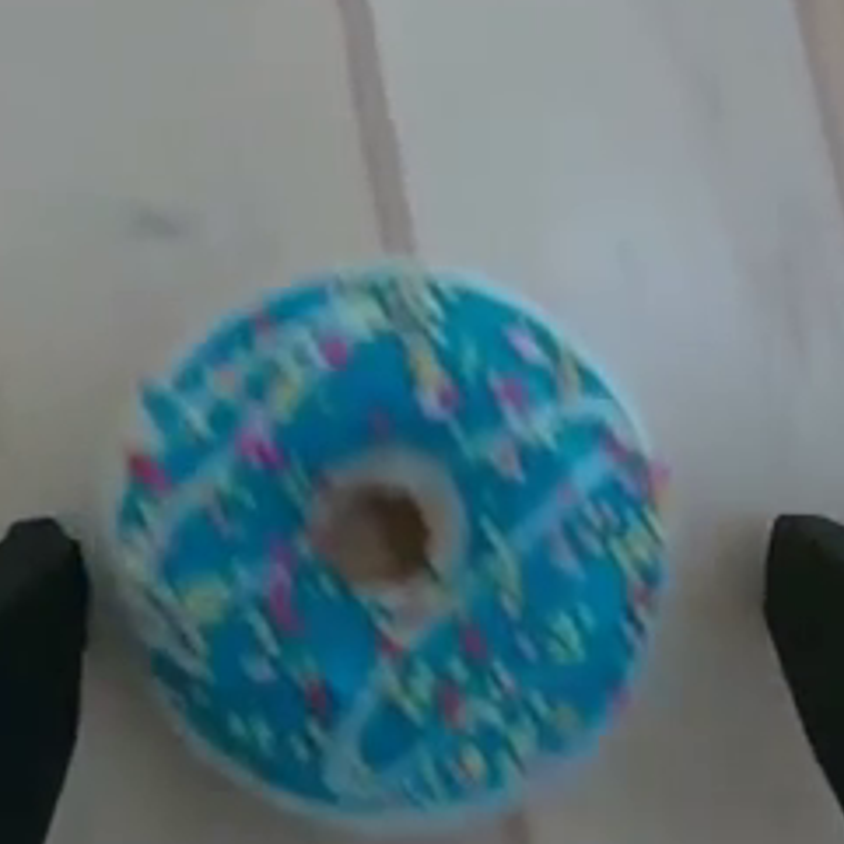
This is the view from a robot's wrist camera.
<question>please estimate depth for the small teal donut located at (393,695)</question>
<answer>~90 mm.</answer>
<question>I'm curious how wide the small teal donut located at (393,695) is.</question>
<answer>~44 mm.</answer>
